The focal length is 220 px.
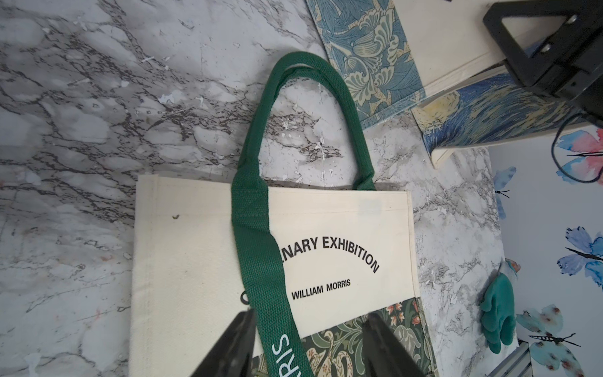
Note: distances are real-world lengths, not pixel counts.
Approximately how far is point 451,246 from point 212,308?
1.463ft

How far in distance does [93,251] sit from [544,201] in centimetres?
86.1

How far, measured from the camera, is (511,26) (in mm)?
195

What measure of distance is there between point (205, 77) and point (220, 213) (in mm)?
129

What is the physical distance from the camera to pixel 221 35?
0.246 m

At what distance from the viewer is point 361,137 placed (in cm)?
31.2

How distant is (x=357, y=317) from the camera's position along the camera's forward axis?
282mm

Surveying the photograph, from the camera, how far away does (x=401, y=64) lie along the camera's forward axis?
0.265 meters

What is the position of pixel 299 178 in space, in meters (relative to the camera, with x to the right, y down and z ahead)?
(-0.002, -0.011, 0.269)

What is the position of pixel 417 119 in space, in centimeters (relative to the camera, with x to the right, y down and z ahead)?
(22.0, -12.2, 42.2)

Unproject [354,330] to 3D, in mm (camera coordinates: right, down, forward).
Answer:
(66, 165, 275)

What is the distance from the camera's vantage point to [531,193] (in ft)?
1.887

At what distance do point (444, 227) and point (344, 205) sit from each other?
0.876 feet

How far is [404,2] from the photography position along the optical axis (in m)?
0.250

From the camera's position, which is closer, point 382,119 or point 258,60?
point 258,60

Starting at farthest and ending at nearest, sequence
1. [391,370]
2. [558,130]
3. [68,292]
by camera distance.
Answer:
1. [558,130]
2. [68,292]
3. [391,370]

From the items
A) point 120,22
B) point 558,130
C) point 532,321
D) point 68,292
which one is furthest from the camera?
point 532,321

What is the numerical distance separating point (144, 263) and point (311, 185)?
17.8 centimetres

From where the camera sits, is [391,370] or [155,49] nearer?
[391,370]

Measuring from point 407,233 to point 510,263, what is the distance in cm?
47.0

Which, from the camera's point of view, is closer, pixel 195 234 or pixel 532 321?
pixel 195 234

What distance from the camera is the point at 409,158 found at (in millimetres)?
404

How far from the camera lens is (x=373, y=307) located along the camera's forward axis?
0.981ft
